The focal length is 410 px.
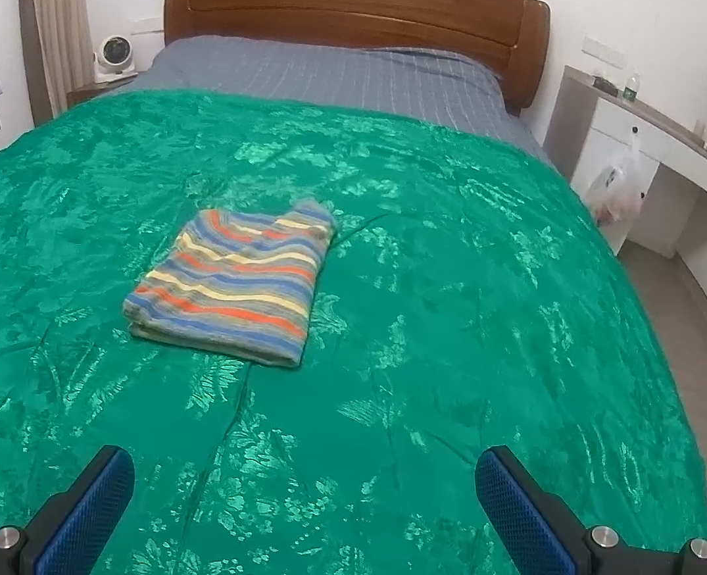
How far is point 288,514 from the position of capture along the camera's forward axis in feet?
0.893

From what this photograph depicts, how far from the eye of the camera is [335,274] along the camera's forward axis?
50.2 cm

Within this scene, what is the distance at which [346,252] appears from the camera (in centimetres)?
53.8

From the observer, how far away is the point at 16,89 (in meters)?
1.522

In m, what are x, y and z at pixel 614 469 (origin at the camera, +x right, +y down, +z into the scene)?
(0.287, 0.180, 0.335)

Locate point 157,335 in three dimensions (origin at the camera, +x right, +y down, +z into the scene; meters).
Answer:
(-0.197, 0.046, 0.373)

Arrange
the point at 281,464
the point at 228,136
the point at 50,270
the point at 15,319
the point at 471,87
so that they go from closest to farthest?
1. the point at 281,464
2. the point at 15,319
3. the point at 50,270
4. the point at 228,136
5. the point at 471,87

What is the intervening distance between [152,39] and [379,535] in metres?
2.474

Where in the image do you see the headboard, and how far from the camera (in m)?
[356,19], 1.552 m

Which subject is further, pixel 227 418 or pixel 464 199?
pixel 464 199

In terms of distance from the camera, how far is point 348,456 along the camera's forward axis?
1.045 feet

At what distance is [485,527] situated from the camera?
284 mm

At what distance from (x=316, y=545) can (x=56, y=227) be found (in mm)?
582

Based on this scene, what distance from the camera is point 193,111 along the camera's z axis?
0.987m

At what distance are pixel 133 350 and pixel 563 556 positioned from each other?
1.312 feet

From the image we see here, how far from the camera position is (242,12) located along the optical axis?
157.0cm

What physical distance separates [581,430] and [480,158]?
0.728 m

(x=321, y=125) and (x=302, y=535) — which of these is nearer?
(x=302, y=535)
